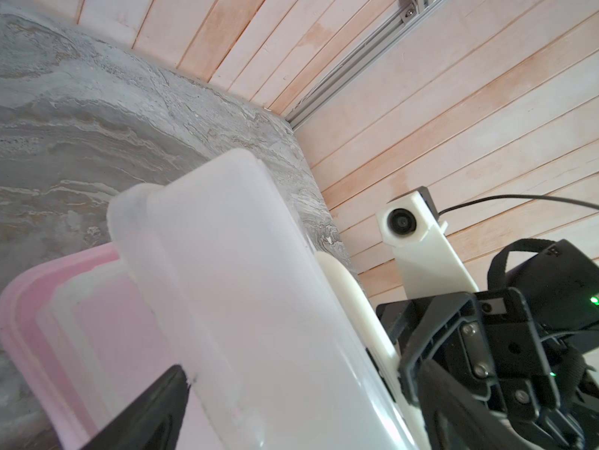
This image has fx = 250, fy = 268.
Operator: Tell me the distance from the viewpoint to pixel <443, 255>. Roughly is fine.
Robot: 18 cm or so.
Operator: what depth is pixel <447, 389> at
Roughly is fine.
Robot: Looks like 7 cm.
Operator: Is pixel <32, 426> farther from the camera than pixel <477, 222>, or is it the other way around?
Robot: Pixel <477, 222> lies farther out.
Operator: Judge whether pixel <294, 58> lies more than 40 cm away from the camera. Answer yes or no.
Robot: Yes.
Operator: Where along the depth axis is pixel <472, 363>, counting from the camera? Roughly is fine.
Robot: 15 cm.
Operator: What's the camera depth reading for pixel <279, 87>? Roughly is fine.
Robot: Approximately 61 cm.
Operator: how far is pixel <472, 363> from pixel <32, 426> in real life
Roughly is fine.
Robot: Around 27 cm.
